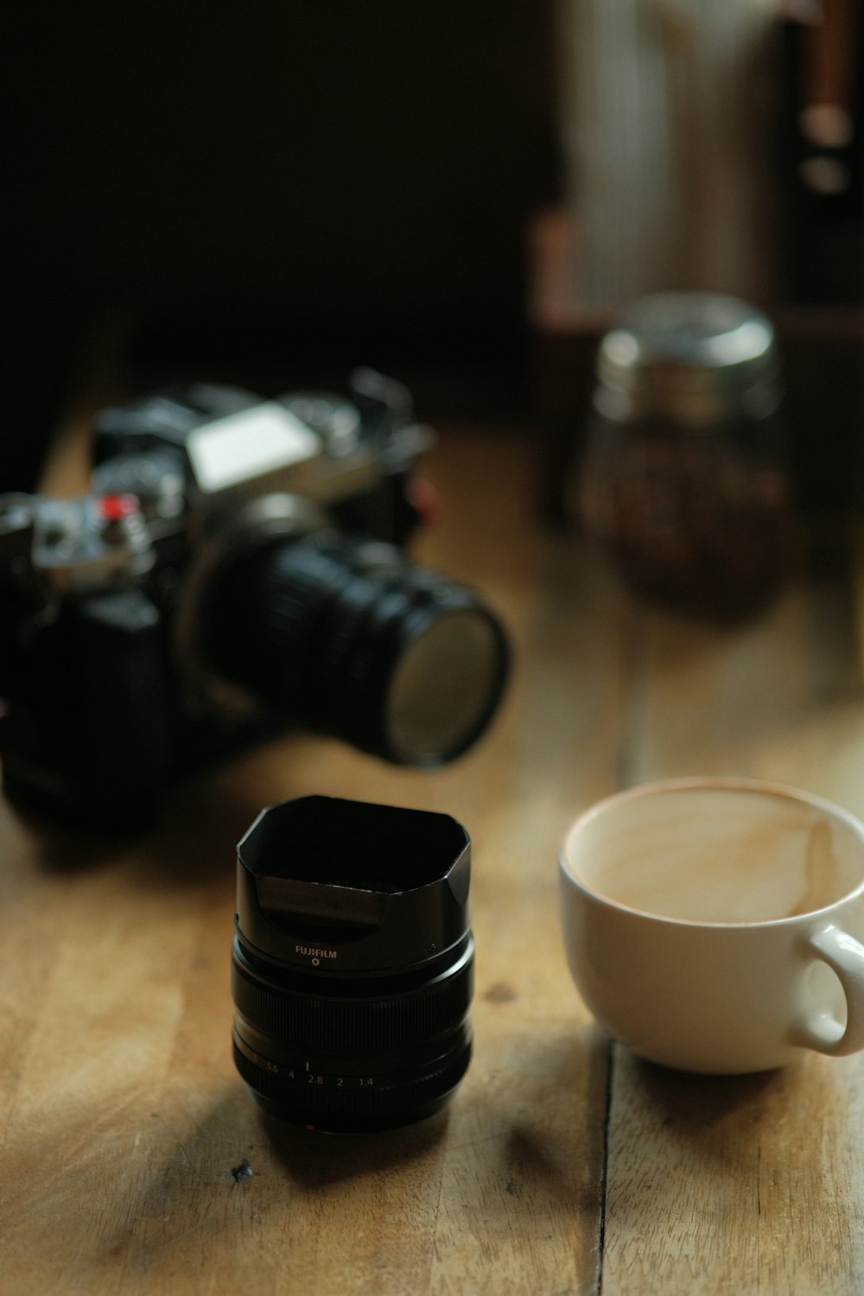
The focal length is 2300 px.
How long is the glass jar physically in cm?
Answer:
about 13 centimeters
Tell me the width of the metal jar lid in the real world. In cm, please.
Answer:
about 7 centimeters
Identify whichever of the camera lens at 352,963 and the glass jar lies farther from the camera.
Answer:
the glass jar
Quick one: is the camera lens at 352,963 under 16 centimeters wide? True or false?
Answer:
true
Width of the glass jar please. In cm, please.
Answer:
about 8 centimeters
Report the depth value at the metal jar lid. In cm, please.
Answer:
about 88 centimeters
